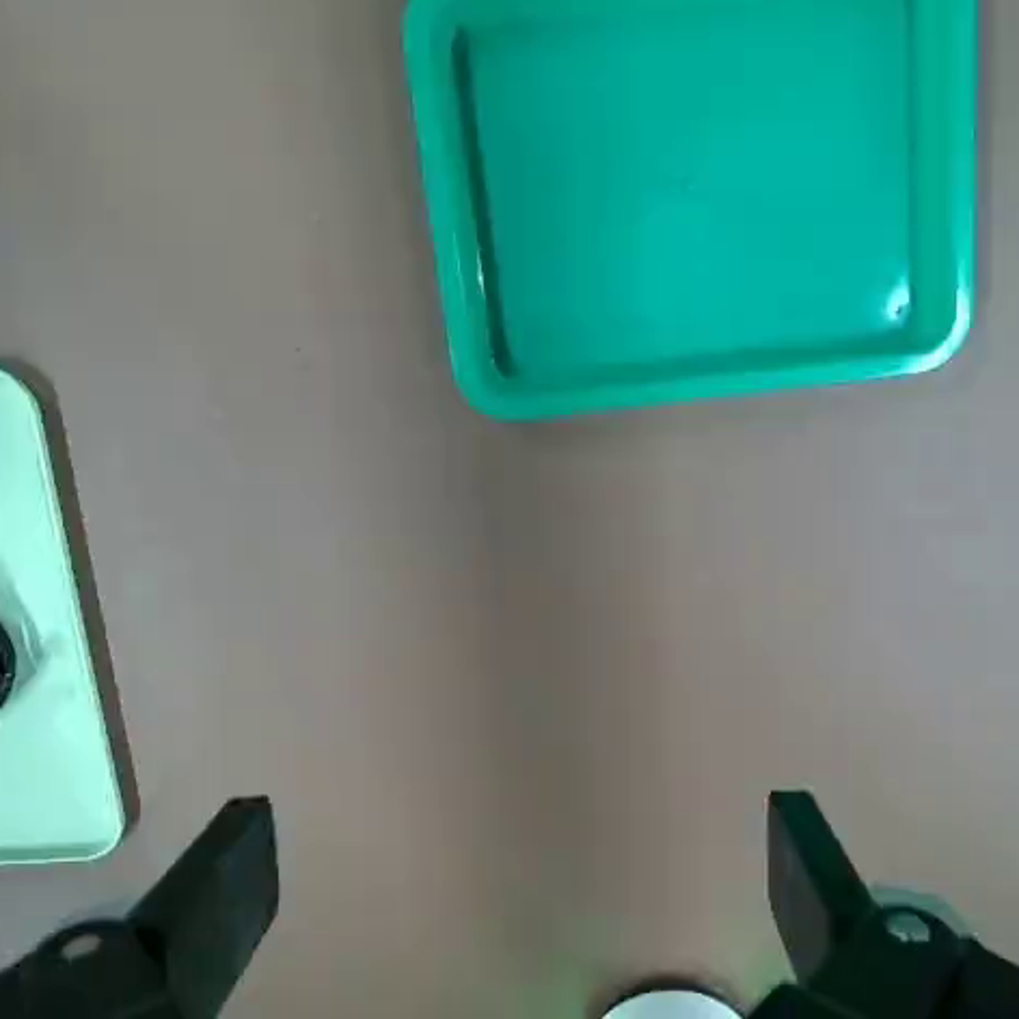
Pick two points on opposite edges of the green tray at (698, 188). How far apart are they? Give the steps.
Real size ~ 33.8 cm
Opposite edges: (428, 200), (974, 200)
Apparent size = 974 - 428 = 546 px
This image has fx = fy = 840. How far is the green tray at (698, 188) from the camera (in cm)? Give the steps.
Depth = focal length * real size / apparent size = 840 * 33.8 / 546 = 52.0 cm
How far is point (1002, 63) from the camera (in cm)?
51.6
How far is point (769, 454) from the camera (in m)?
0.574
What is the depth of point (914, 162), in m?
0.531
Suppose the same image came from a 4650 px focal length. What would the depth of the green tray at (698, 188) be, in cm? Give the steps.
Depth = focal length * real size / apparent size = 4650 * 33.8 / 546 = 287.9 cm
